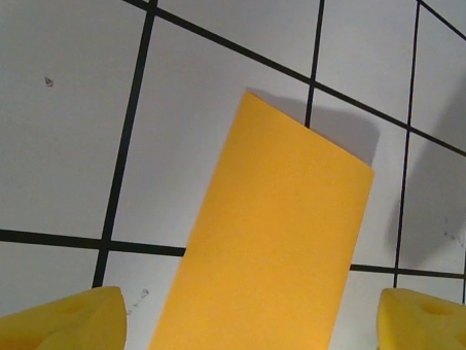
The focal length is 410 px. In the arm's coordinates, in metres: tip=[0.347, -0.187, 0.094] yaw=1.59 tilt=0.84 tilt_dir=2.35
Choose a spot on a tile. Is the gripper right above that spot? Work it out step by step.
Tile: at (15, 154)
Spot straight below the gripper: (113, 259)
Offset right in the picture ~ -0.036 m
Offset up in the picture ~ 0.039 m
Picture right, in the arm's axes = (cos(yaw), sin(yaw)) = (cos(1.59), sin(1.59)) = (-0.019, 1.000)
Picture up, in the arm's axes = (-sin(yaw), cos(yaw)) = (-1.000, -0.019)
Move = offset right * picture right + offset up * picture up = -0.036 * (-0.019, 1.000) + 0.039 * (-1.000, -0.019) = (-0.038, -0.037) m
Target = tip + move = (0.347, -0.187) + (-0.038, -0.037) = (0.309, -0.224) m
Distance to move = sqrt((-0.038)**2 + (-0.037)**2) = 0.053 m
Lined up (within 0.02 m)? 0.053 >= 0.02, so no
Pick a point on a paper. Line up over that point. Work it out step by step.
Paper: at (244, 329)
Spot straight below the gripper: (113, 259)
Offset right in the picture ~ 0.064 m
Offset up in the picture ~ -0.040 m
Picture right, in the arm's axes = (cos(yaw), sin(yaw)) = (cos(1.59), sin(1.59)) = (-0.019, 1.000)
Picture up, in the arm's axes = (-sin(yaw), cos(yaw)) = (-1.000, -0.019)
Move = offset right * picture right + offset up * picture up = 0.064 * (-0.019, 1.000) + (-0.040) * (-1.000, -0.019) = (0.039, 0.065) m
Target = tip + move = (0.347, -0.187) + (0.039, 0.065) = (0.386, -0.122) m
Distance to move = sqrt(0.039**2 + 0.065**2) = 0.076 m
Lined up already (within 0.02 m)? 0.076 >= 0.02, so no
